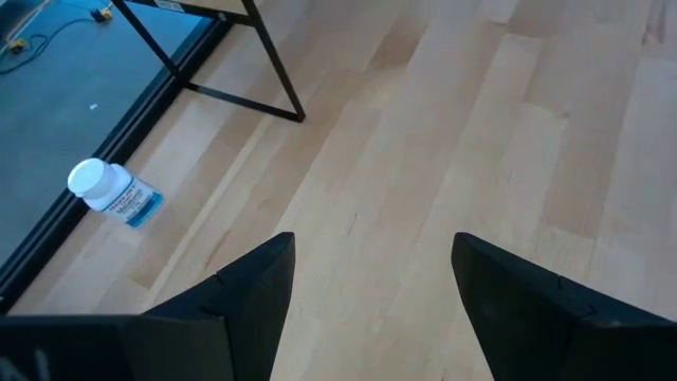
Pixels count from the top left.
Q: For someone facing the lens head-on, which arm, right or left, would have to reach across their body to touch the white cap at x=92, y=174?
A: left
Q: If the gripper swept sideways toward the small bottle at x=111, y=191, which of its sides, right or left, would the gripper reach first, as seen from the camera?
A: right
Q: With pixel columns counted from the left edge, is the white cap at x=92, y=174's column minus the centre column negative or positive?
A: negative
